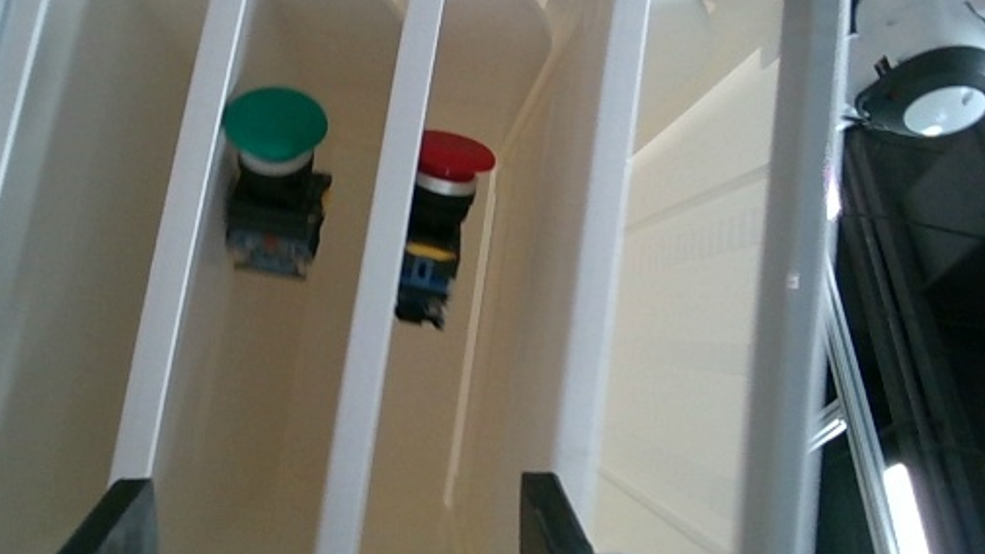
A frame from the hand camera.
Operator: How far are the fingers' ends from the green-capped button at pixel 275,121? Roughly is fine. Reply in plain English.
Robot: The green-capped button at pixel 275,121 sits 16 centimetres from the gripper's fingertips.
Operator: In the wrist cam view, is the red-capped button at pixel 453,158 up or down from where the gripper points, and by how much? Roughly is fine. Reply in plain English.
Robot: According to the wrist camera, the red-capped button at pixel 453,158 sits relative to the claw's center line at 7 centimetres up.
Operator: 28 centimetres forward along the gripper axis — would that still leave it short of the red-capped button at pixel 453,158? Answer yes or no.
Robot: No
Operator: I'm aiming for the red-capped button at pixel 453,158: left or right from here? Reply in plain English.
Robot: To center on the red-capped button at pixel 453,158, the arm must translate right.
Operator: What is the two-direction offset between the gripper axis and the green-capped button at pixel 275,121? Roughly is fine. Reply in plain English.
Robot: The in-plane displacement from the gripper axis to the green-capped button at pixel 275,121 amounts to 3 centimetres left and 9 centimetres up.
